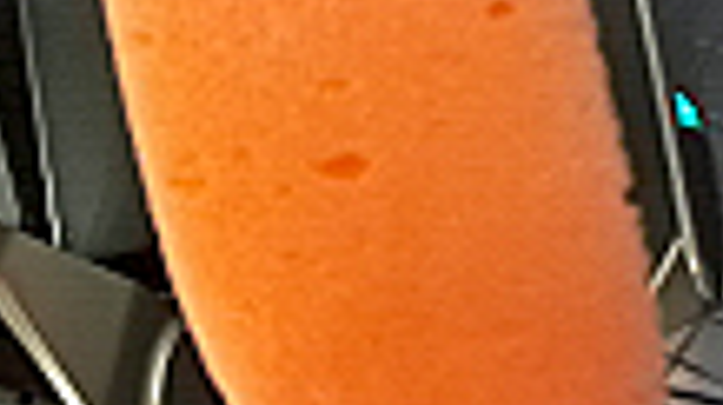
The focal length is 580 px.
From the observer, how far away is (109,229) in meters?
0.414

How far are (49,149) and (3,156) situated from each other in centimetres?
3.5

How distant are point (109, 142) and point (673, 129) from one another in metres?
0.344

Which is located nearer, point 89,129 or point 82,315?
point 82,315

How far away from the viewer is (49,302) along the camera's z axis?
252 millimetres

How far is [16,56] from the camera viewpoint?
42.5cm

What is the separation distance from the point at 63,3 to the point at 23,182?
0.141m

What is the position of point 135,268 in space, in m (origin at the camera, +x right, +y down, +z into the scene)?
(-0.165, 0.049, 0.405)

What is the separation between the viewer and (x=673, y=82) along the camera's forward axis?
24.7cm

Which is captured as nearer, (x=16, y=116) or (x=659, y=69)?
(x=659, y=69)

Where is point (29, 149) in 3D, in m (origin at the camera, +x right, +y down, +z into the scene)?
(-0.262, -0.042, 0.425)

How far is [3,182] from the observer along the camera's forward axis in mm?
410

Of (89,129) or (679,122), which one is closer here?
(679,122)

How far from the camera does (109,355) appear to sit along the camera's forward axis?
0.270 meters

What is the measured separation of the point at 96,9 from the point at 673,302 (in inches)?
15.53

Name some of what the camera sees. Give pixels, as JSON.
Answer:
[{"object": "sponge", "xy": [374, 169]}]

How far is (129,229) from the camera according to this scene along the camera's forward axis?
16.00 inches

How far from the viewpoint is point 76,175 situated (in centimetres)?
42.4
